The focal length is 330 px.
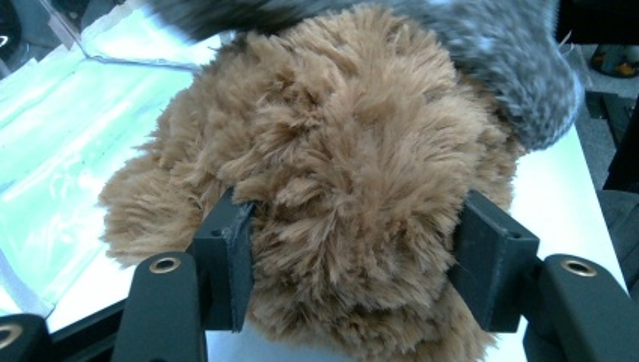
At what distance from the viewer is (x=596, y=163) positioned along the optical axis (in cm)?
104.0

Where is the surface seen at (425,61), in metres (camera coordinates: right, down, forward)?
(0.028, -0.032, 0.087)

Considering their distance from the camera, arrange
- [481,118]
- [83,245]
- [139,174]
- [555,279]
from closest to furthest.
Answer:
[555,279] → [481,118] → [139,174] → [83,245]

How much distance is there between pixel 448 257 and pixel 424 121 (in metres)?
0.036

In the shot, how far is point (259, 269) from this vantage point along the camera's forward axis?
87 mm

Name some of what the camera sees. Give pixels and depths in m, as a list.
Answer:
- brown fur (347,172): 0.080 m

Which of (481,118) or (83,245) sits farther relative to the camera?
(83,245)

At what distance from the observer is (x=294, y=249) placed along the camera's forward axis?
83mm

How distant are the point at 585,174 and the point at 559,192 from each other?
2.6 cm

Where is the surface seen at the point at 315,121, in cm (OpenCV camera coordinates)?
(-0.1, -1.5, 8.1)

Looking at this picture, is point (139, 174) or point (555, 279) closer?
point (555, 279)

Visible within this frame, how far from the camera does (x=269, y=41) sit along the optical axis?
0.296ft

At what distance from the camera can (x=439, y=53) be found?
0.088 meters

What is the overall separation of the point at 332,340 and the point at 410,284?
2.7cm

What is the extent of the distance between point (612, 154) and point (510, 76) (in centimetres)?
132.5

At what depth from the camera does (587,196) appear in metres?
0.199

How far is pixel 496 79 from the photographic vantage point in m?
0.089

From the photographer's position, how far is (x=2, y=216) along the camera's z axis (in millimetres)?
227
